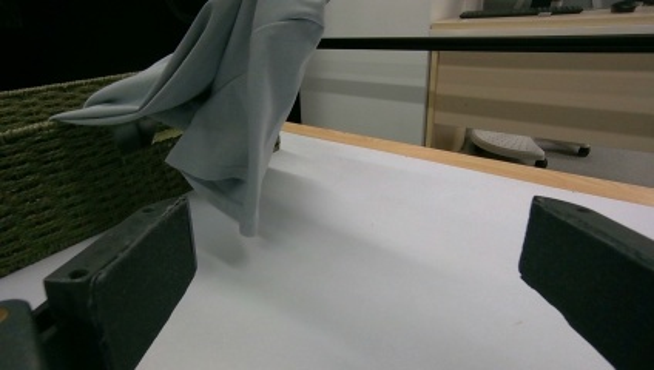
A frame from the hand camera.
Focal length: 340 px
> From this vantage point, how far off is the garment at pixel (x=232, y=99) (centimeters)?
~29.7cm
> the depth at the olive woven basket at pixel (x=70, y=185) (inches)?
~12.6in
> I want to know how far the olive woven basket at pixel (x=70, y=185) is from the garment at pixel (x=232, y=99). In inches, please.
~7.1in
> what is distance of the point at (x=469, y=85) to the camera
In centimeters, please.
~133.9cm
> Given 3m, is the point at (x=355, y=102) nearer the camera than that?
yep
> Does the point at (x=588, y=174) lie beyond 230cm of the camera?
nope
